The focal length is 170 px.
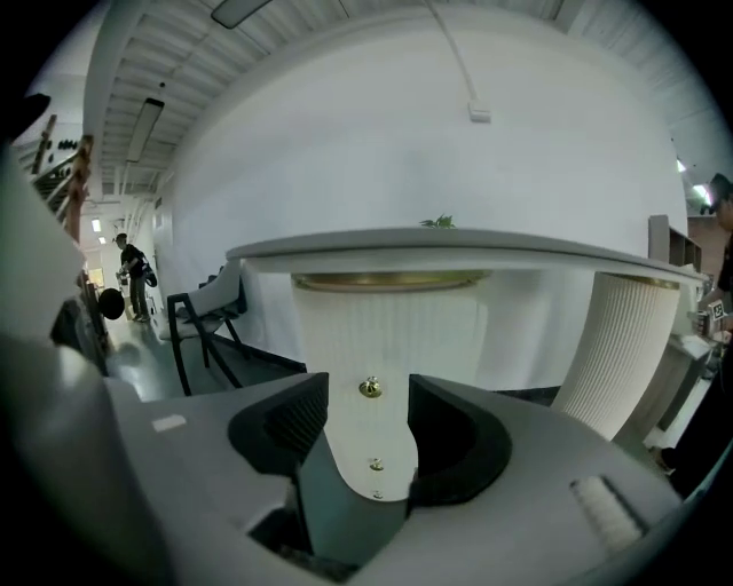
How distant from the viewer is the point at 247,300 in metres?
1.01

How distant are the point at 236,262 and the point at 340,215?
65.2 cm

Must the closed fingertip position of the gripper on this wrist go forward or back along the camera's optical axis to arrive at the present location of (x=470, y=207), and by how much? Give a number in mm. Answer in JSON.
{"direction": "forward", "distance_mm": 447}

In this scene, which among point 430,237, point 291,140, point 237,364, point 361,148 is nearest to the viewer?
point 430,237

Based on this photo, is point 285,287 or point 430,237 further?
point 285,287

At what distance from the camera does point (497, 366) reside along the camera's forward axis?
0.63 meters

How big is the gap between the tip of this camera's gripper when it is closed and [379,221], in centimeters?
65.2

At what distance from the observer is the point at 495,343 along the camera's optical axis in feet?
2.01

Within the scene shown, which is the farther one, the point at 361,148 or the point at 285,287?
the point at 285,287

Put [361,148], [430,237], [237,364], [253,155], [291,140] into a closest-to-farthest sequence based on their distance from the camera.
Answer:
[430,237] < [361,148] < [291,140] < [253,155] < [237,364]

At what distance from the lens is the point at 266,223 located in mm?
840

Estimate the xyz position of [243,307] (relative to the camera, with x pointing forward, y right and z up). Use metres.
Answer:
(0.973, -0.813, -0.111)

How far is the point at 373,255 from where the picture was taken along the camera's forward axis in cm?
9.7

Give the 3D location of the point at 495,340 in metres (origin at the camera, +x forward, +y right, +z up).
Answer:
(0.611, 0.525, -0.210)

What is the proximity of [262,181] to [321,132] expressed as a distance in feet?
1.40

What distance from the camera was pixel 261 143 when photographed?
29.14 inches

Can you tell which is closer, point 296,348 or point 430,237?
point 430,237

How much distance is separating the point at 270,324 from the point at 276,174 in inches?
34.43

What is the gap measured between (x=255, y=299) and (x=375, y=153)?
3.408ft

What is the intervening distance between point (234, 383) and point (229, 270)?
1.977 ft

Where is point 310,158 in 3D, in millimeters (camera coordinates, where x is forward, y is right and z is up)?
(685, -278, 630)

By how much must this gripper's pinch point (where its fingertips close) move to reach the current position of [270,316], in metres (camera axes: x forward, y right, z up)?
(0.866, -0.596, -0.109)

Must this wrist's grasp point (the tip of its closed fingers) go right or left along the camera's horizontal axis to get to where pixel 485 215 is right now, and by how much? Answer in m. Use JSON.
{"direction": "right", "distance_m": 0.437}

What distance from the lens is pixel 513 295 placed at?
0.56 metres

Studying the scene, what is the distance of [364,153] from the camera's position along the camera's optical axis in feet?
2.02

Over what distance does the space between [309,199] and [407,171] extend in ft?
1.49

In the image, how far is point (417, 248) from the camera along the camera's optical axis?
0.09m
